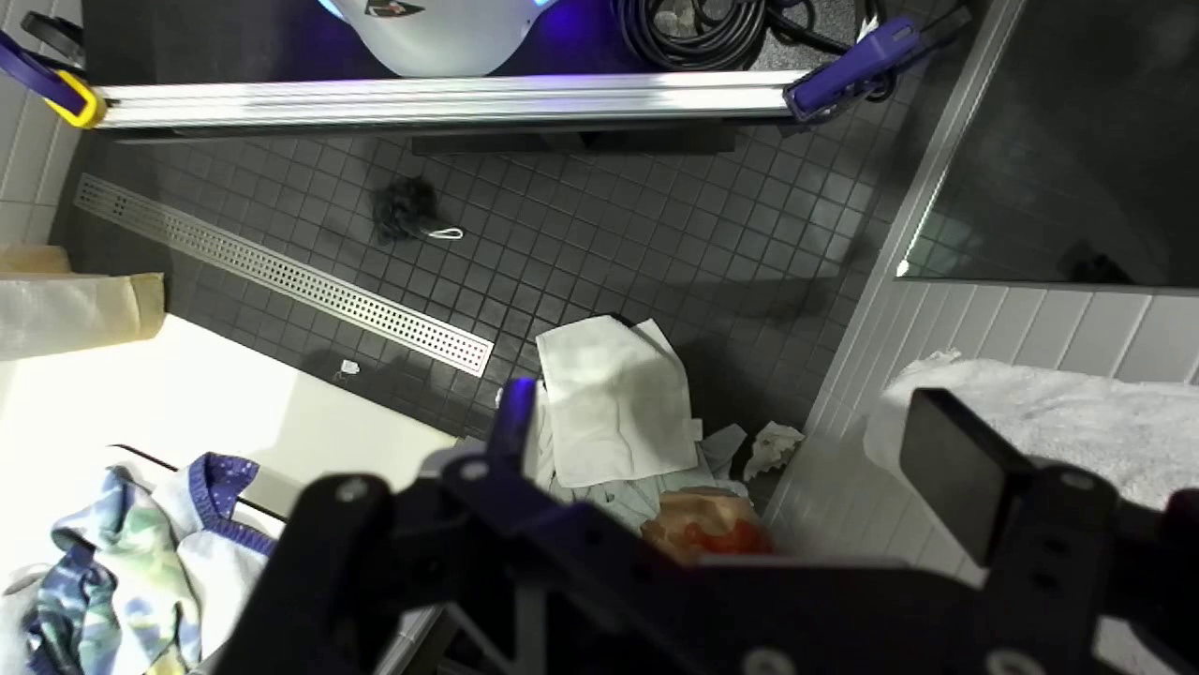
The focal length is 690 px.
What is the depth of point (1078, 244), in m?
0.70
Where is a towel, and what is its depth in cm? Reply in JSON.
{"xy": [1049, 412], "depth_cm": 42.5}
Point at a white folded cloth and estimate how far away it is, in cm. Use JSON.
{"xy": [618, 402], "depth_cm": 129.3}
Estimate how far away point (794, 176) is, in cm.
128.8
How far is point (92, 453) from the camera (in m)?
1.45
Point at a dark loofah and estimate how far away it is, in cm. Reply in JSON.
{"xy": [404, 208], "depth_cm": 133.8}
